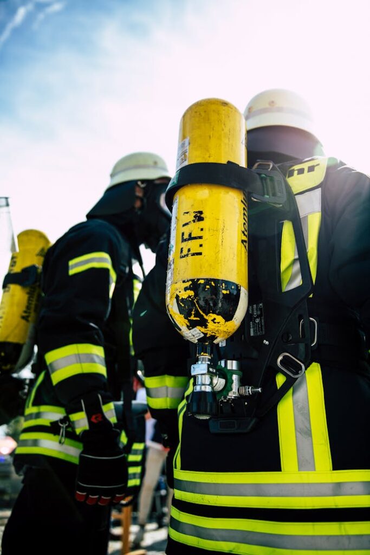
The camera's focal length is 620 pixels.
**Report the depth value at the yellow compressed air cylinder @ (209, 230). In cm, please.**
119.6 cm.

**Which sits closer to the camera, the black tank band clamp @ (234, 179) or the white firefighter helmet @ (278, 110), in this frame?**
The black tank band clamp.

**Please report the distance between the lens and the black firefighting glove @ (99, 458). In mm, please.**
1668 mm.

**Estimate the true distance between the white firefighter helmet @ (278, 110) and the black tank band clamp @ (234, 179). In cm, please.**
57.8 cm.

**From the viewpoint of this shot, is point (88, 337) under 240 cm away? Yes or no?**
Yes.

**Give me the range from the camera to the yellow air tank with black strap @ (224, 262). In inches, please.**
46.3 in.

